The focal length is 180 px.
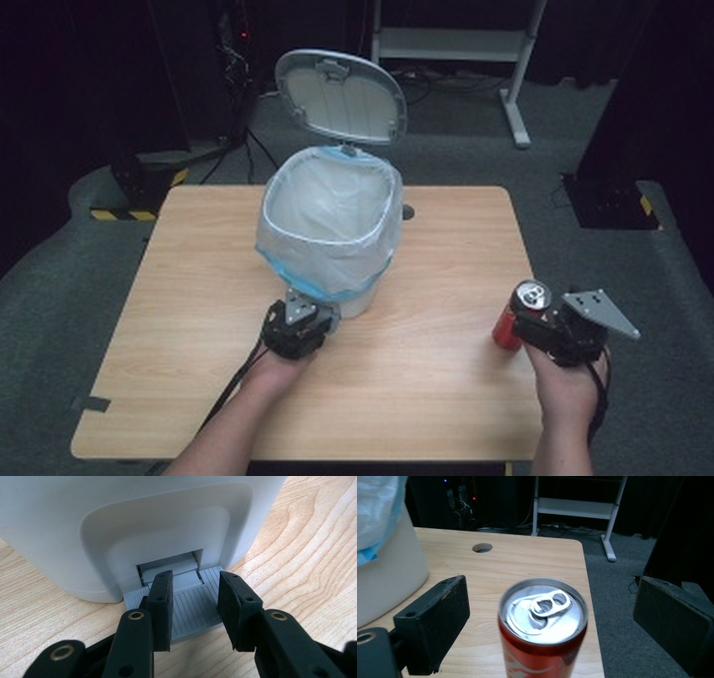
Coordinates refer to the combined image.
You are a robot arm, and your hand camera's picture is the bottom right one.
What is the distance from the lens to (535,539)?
1.625 ft

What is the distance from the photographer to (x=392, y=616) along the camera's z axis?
27.9 cm

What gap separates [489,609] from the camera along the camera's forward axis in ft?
0.97

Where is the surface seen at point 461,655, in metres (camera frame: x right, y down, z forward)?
(-0.094, 0.101, 0.234)

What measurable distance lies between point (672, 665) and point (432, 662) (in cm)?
120.5

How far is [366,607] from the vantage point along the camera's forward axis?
25.5 cm

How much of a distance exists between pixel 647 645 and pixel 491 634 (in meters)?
1.05

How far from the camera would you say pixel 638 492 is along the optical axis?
177.0 cm

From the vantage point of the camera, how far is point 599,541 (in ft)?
6.33

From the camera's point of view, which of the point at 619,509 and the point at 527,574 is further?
the point at 619,509

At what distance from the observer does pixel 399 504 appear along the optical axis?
0.24 m

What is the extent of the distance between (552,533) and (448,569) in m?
1.77

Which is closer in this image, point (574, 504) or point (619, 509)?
point (574, 504)

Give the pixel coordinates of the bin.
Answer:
[385, 564]

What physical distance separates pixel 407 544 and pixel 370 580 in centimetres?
7.2

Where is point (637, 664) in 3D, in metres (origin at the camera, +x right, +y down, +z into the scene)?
(0.524, 0.440, 0.920)

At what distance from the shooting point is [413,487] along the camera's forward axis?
49.89 inches

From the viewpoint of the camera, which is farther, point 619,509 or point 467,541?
point 619,509

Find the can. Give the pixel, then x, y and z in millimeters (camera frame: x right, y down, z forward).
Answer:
(543, 627), at (5, 29, 104)
